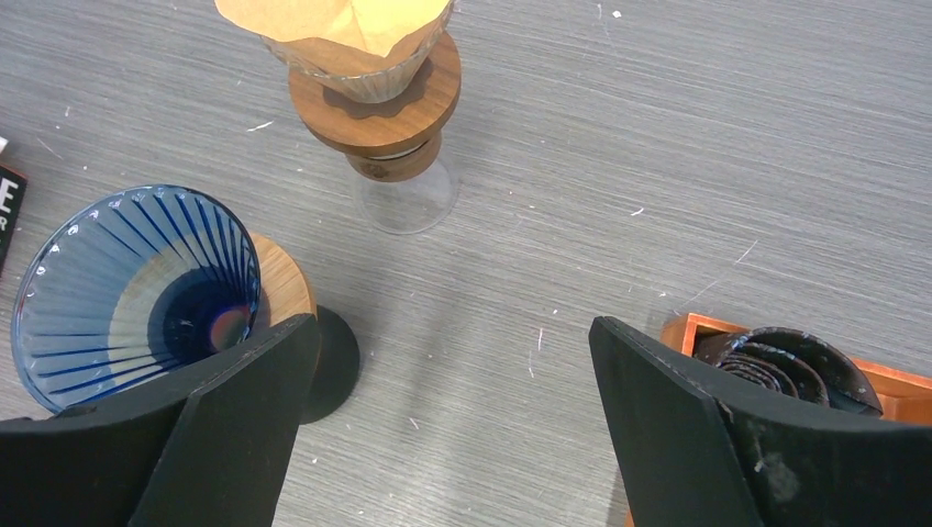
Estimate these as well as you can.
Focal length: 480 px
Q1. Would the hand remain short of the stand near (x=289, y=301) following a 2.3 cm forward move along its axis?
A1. yes

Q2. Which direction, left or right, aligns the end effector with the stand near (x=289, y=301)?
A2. left

